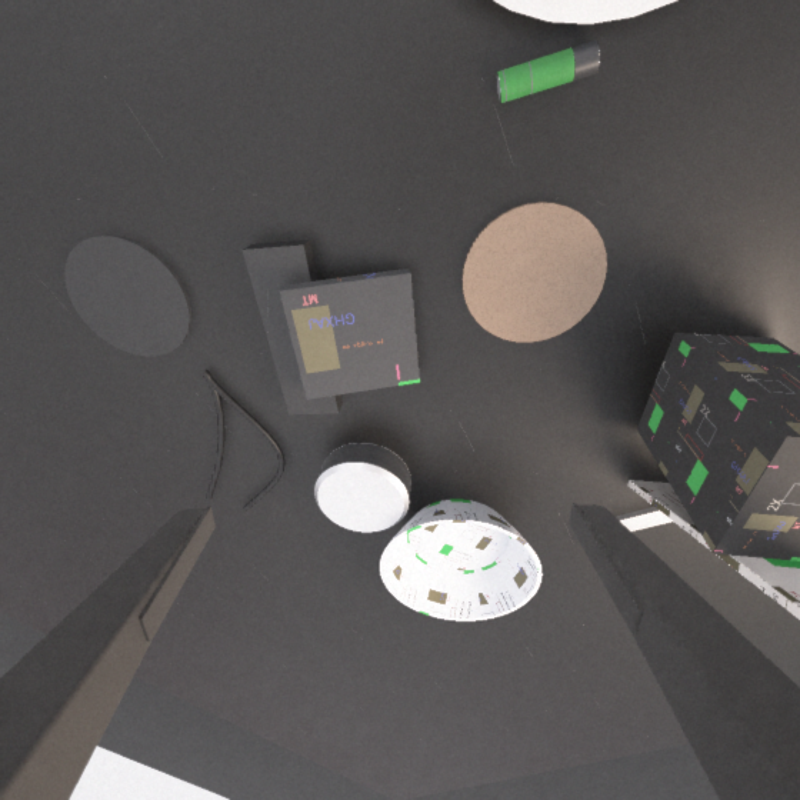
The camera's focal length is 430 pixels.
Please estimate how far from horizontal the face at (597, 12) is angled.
Roughly 7 deg.
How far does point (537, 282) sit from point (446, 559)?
Roughly 300mm.
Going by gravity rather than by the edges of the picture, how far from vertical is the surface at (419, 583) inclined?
Roughly 27 deg.
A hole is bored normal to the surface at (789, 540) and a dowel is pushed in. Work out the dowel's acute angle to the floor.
Roughly 90 deg.
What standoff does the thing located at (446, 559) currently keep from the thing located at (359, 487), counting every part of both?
Roughly 7mm.
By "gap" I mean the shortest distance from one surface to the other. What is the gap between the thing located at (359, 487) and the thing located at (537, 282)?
Roughly 138mm.
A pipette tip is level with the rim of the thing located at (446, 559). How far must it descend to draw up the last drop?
Roughly 42mm.
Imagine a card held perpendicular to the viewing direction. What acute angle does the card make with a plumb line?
Roughly 57 deg.
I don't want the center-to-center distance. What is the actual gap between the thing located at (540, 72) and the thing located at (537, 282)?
Roughly 56mm.
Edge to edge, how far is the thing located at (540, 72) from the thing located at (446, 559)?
Roughly 291mm.
